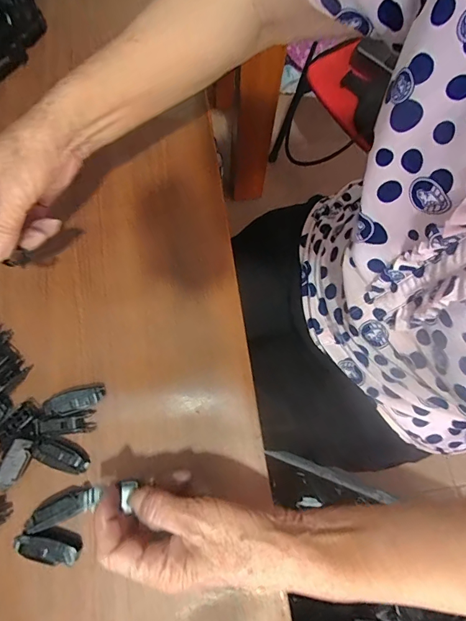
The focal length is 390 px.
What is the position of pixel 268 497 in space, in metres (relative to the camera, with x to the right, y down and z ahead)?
(0.029, 0.154, 0.317)

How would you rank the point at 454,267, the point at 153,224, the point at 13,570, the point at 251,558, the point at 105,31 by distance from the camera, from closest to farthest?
1. the point at 251,558
2. the point at 454,267
3. the point at 13,570
4. the point at 153,224
5. the point at 105,31

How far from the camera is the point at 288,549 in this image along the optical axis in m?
0.24

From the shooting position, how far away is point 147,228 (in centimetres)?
40.8

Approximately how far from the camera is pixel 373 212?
0.31 m

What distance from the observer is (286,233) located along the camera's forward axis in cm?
72.6

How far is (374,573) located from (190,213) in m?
0.35

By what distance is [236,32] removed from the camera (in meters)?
0.34

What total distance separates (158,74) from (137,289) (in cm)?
19.1

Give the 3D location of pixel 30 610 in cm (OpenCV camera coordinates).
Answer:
(-15.5, 23.0, 29.6)

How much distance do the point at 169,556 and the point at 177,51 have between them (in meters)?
0.38

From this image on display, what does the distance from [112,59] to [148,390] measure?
273 millimetres

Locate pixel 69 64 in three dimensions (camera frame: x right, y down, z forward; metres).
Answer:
(-0.218, -0.329, 0.515)

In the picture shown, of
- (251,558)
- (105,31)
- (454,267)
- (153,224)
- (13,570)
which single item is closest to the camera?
(251,558)

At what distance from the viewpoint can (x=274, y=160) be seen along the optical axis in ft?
3.81

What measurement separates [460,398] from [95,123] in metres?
0.37

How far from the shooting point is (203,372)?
357 millimetres

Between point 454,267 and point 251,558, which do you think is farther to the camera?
point 454,267

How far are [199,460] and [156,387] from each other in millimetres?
74

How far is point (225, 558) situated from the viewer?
231 mm

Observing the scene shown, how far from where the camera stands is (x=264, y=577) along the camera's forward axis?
232 millimetres

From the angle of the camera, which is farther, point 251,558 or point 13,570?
point 13,570

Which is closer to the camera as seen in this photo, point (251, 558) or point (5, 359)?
point (251, 558)
